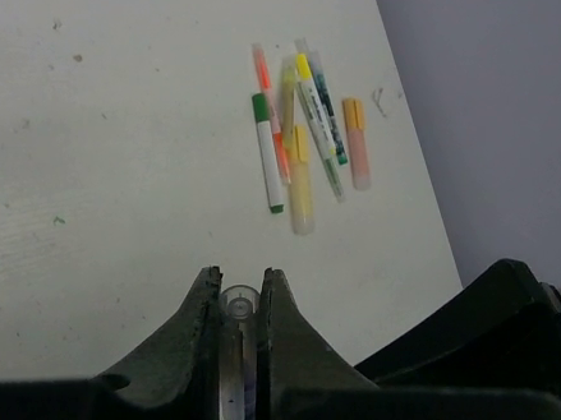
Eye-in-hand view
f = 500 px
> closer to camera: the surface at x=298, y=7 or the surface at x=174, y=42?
the surface at x=174, y=42
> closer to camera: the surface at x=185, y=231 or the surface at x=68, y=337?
the surface at x=68, y=337
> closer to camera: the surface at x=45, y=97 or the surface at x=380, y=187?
the surface at x=45, y=97
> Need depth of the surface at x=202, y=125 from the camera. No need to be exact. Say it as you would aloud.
forty-five centimetres
